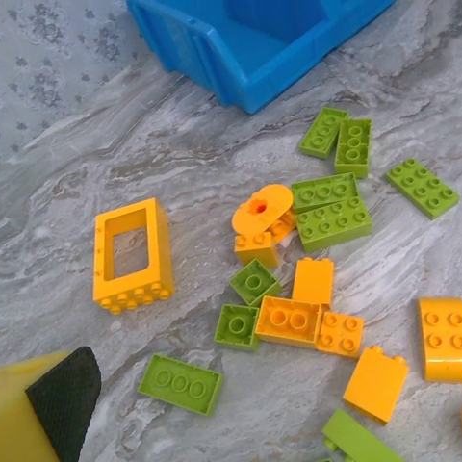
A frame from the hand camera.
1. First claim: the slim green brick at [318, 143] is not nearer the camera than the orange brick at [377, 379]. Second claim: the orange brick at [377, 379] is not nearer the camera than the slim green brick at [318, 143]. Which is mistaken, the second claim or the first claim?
the second claim
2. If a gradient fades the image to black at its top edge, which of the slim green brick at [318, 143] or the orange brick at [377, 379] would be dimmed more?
the slim green brick
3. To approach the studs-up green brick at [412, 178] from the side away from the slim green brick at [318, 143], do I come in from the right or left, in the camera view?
right
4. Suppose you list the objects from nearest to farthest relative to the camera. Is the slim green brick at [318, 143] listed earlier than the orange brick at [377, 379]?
no
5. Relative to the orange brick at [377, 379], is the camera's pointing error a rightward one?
no
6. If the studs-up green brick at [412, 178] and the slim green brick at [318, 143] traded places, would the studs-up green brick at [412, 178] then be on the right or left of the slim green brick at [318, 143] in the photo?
left
